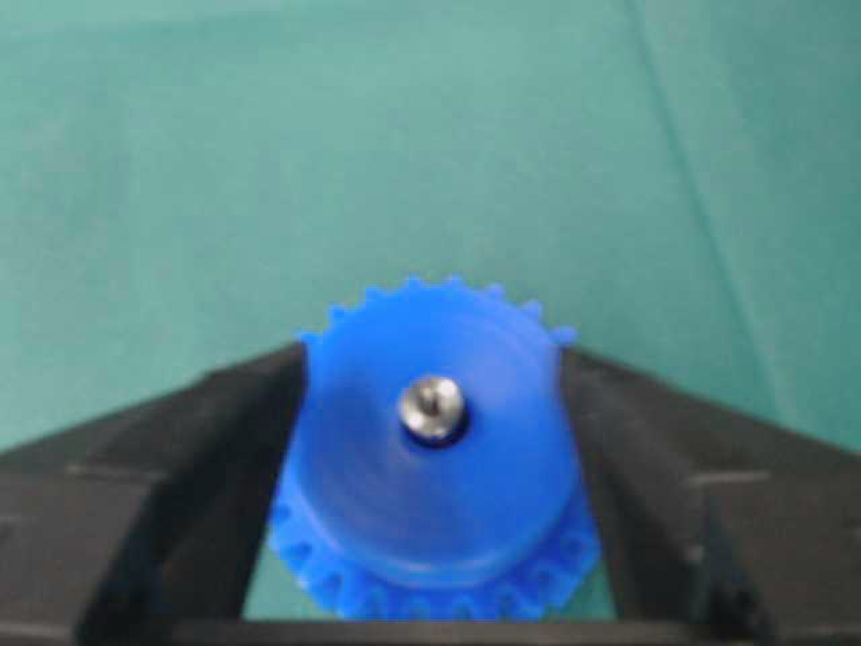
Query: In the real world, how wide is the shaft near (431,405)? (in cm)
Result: 1.3cm
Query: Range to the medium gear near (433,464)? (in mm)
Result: 165mm
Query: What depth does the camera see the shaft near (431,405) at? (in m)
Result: 0.166m
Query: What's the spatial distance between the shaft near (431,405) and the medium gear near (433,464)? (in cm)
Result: 1.1cm
